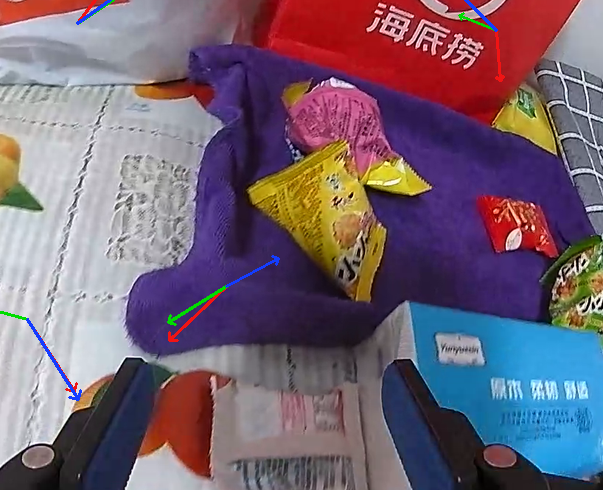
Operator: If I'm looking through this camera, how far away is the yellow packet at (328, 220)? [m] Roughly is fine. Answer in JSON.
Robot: {"result_m": 0.24}
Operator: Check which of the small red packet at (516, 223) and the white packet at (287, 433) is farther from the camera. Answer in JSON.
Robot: {"result": "small red packet"}
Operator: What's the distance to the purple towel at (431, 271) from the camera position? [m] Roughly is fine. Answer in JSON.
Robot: {"result_m": 0.29}
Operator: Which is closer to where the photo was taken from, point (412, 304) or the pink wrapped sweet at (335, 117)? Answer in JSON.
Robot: {"result": "point (412, 304)"}
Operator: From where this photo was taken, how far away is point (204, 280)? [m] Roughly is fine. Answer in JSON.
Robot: {"result_m": 0.19}
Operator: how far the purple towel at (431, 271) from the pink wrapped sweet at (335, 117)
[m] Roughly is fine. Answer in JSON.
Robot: {"result_m": 0.12}
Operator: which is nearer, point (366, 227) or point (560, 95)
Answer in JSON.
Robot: {"result": "point (366, 227)"}
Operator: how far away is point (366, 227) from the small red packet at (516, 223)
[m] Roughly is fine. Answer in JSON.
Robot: {"result_m": 0.15}
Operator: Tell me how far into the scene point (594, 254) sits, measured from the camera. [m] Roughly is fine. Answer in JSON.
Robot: {"result_m": 0.27}
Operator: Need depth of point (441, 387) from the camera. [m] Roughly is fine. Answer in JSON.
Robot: {"result_m": 0.18}
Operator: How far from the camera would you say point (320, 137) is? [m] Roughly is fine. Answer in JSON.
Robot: {"result_m": 0.25}
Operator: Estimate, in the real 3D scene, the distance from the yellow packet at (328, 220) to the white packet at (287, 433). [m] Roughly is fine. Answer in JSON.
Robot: {"result_m": 0.11}
